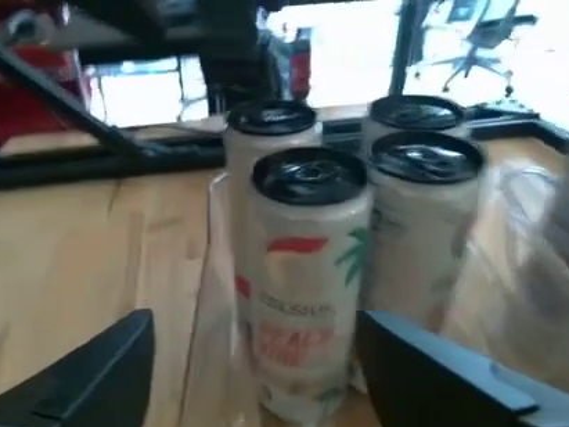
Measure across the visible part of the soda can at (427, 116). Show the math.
Actual span ≈ 5.5 cm
Edges: (361, 129), (464, 109)
Span in pixels = sqrt((464 - 361)^2 + (129 - 109)^2) = 105 px
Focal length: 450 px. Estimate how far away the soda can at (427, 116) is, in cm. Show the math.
Depth = focal length * actual span / span in pixels = 450 * 5.5 / 105 = 23.6 cm
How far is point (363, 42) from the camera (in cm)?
290.4
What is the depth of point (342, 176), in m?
0.182
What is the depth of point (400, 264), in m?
0.214
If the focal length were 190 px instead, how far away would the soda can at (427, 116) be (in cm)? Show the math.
Depth = focal length * actual span / span in pixels = 190 * 5.5 / 105 = 10.0 cm
